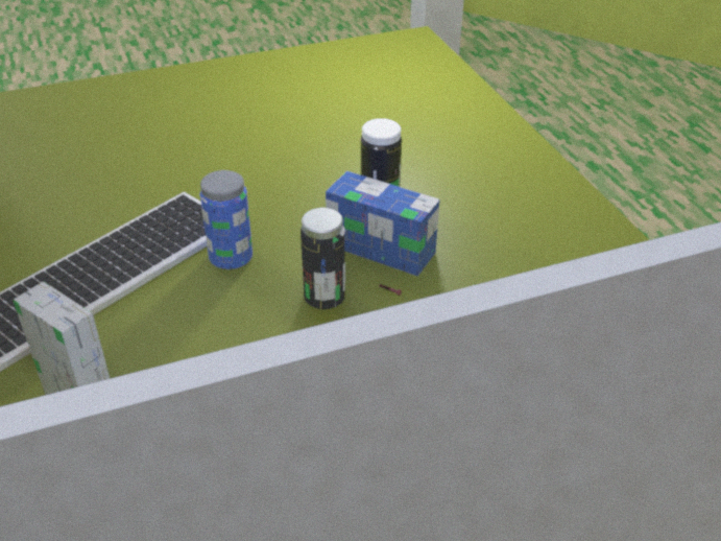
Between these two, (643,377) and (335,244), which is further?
(335,244)

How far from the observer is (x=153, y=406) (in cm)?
40.7

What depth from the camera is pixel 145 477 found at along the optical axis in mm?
435

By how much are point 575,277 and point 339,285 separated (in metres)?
0.763

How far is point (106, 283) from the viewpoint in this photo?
126.5 cm

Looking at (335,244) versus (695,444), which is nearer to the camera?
(695,444)

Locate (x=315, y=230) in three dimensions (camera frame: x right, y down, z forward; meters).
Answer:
(-0.060, -0.054, 1.151)

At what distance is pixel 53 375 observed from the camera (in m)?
1.049

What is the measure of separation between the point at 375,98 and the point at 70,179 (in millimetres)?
611

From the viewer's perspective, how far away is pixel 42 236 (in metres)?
1.375

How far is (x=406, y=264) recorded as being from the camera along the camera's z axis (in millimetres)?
1299

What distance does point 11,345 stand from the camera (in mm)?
1163

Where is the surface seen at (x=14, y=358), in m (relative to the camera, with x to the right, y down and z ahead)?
(-0.464, 0.118, 1.155)

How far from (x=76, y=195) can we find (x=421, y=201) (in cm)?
60.2

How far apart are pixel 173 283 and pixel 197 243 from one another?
3.31 inches

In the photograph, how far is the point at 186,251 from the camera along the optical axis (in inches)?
52.19

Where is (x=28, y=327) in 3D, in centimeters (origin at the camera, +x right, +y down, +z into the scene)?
(-39.1, 6.7, 101.7)

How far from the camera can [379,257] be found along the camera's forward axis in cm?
131.8

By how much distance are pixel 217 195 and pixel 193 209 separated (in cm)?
19.6

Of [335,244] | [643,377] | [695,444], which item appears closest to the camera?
[643,377]

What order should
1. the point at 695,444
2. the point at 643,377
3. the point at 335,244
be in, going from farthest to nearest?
1. the point at 335,244
2. the point at 695,444
3. the point at 643,377

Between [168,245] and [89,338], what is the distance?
13.86 inches
